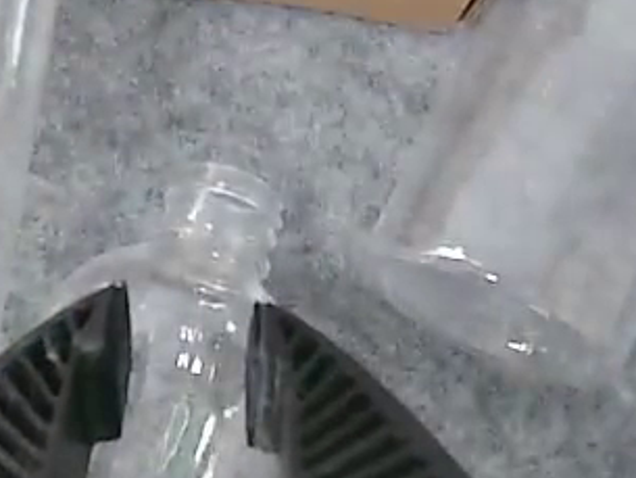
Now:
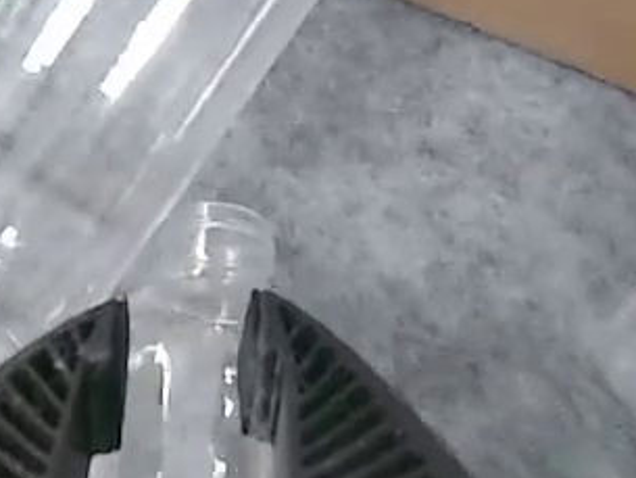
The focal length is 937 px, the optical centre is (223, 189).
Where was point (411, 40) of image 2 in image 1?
[136, 19]
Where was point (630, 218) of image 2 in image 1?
[384, 140]
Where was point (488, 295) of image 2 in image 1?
[264, 249]
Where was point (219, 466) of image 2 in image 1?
out of view
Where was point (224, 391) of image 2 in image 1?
hidden
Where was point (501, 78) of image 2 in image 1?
[232, 34]
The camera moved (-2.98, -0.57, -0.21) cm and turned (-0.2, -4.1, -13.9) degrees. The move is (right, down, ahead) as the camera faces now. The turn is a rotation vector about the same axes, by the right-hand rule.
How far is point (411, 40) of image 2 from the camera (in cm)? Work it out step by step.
Same point in image 1: (136, 19)
Lens distortion: small
Without the rotation = (136, 19) rotated by (0.2, 4.1, 13.9) degrees = (246, 8)
Parallax in x = 246 - 411 = -165 px
Pixels from centre = 246 - 223 = 23 px
Depth = (focal length · move right - pixels from centre · move ahead) / parallax = (937 · (-2.98) - 23 · (-0.21)) / (-165) = (-2792.26 - (-4.83)) / (-165) = -2787.43 / (-165) = 16.9 cm
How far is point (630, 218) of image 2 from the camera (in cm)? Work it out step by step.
Same point in image 1: (384, 140)
Lens distortion: small
Without the rotation = (384, 140) rotated by (0.2, 4.1, 13.9) degrees = (461, 185)
Parallax in x = 461 - 630 = -169 px
Pixels from centre = 461 - 223 = 238 px
Depth = (focal length · move right - pixels from centre · move ahead) / parallax = (937 · (-2.98) - 238 · (-0.21)) / (-169) = (-2792.26 - (-49.98)) / (-169) = -2742.28 / (-169) = 16.2 cm
